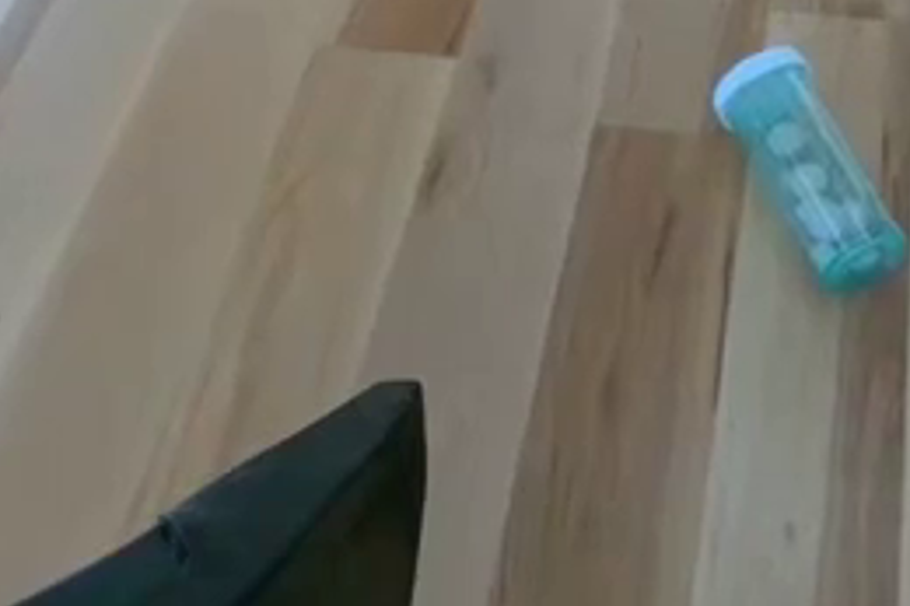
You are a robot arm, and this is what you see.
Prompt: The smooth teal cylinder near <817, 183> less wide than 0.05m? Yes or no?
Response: Yes

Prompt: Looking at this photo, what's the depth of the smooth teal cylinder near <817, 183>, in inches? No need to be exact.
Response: 11in

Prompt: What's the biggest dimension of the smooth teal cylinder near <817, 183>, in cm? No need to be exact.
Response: 7cm

